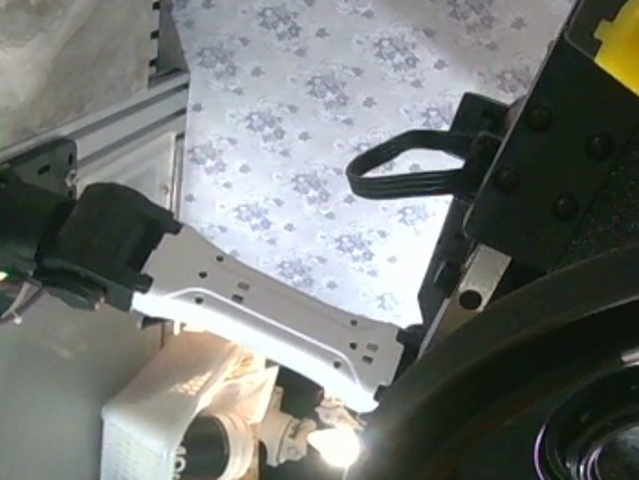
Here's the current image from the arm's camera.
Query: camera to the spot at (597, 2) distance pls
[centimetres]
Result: 14 centimetres.
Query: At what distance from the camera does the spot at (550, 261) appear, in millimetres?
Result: 170 millimetres.
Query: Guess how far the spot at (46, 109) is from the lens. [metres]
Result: 0.60 metres.
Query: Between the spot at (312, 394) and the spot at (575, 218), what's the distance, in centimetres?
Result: 121 centimetres.
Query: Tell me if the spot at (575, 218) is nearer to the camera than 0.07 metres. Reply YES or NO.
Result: NO.
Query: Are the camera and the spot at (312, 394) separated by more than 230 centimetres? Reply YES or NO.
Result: NO.
